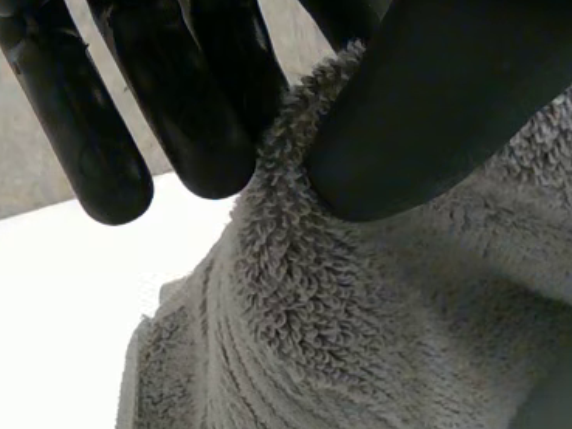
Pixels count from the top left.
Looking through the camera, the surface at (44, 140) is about 63.9 cm away.
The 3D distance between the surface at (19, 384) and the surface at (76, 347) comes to 4.3 cm.
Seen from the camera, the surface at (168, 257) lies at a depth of 50.8 cm.
